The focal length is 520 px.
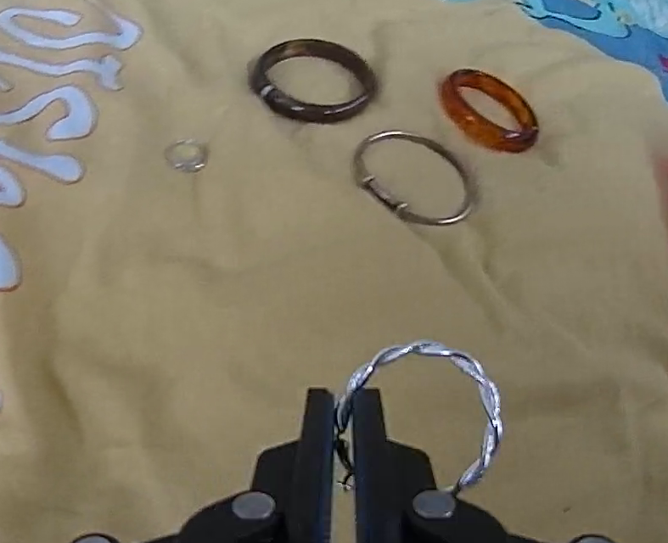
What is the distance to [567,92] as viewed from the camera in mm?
375

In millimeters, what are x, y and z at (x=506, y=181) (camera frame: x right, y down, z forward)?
(103, -54, 299)

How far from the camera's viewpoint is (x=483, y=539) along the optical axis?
6.6 cm

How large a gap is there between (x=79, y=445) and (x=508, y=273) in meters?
0.211

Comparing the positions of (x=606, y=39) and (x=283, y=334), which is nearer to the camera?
(x=283, y=334)

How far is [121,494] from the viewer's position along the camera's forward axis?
0.508 feet

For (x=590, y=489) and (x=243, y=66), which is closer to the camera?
(x=590, y=489)

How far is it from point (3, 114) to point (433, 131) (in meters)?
0.251

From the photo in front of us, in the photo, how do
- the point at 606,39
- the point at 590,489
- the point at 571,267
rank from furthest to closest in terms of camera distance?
the point at 606,39 > the point at 571,267 > the point at 590,489

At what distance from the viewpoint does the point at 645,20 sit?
0.559 metres

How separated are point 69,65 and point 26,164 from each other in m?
0.084

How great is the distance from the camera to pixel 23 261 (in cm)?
19.0

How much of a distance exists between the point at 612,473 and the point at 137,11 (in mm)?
392

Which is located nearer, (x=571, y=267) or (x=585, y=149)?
(x=571, y=267)

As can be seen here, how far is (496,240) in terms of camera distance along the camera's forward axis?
0.269m

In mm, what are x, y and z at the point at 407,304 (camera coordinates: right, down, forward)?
(33, 15, 231)

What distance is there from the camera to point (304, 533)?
0.074 m

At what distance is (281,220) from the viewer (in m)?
0.240

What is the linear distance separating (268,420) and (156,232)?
9.5 centimetres

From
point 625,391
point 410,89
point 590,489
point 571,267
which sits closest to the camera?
point 590,489

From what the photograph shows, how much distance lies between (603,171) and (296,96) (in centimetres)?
21.7

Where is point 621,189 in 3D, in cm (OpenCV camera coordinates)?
(20.1, -5.7, 32.2)

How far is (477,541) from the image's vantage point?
66mm
